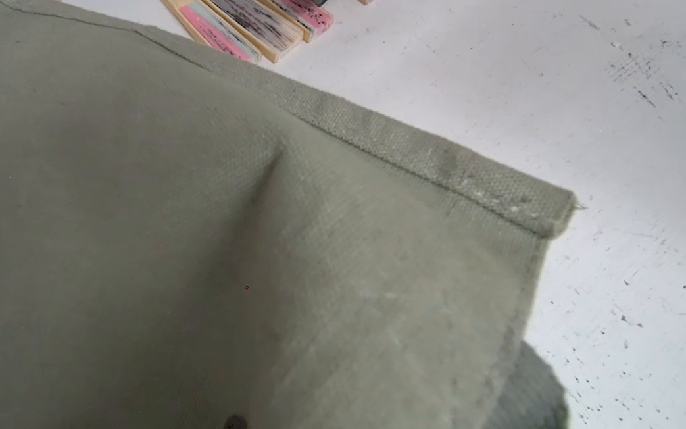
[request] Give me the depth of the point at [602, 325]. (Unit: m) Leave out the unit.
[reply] 0.347
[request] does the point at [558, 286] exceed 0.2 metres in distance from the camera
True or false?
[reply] True.
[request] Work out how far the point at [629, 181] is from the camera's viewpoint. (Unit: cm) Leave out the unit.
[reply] 39.8
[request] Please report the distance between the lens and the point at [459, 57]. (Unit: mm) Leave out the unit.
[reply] 433
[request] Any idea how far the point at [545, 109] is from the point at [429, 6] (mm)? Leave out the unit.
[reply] 144
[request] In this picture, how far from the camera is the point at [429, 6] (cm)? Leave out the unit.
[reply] 45.8
